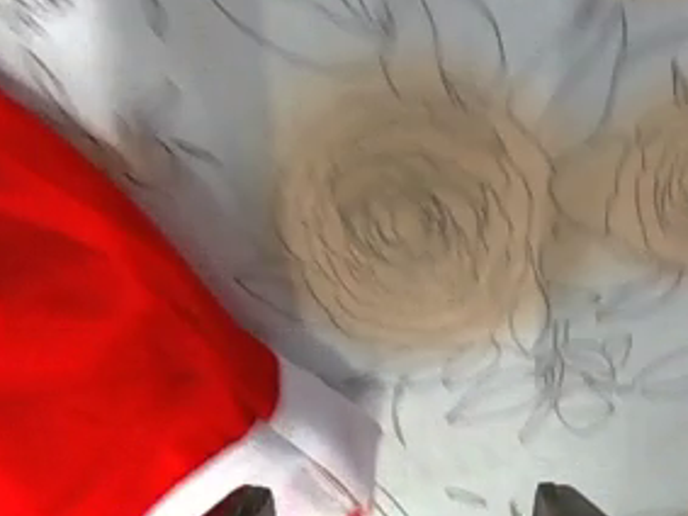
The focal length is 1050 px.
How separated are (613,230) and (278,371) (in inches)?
2.24

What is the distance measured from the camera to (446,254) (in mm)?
153

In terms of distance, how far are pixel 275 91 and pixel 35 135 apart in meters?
0.035

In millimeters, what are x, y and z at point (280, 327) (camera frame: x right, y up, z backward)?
(-10, -11, -164)

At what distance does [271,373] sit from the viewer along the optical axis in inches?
6.57

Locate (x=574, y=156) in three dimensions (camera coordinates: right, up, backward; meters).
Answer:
(0.031, 0.013, -0.142)

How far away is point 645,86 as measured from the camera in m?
0.135

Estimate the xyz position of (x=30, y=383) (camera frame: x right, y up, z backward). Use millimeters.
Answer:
(-50, -20, -170)

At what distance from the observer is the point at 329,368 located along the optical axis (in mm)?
167

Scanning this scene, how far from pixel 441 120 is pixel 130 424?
7.3 centimetres

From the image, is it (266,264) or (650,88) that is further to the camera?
(266,264)

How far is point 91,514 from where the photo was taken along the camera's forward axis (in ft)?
0.605

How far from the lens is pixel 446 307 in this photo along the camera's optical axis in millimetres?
157

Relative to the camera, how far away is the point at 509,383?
0.535ft

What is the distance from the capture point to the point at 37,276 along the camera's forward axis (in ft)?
0.525

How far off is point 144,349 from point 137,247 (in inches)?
0.73

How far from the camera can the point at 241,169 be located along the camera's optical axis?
0.493 feet

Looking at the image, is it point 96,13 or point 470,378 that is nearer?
point 96,13

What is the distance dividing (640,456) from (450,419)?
32 mm

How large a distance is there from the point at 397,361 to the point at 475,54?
0.167ft
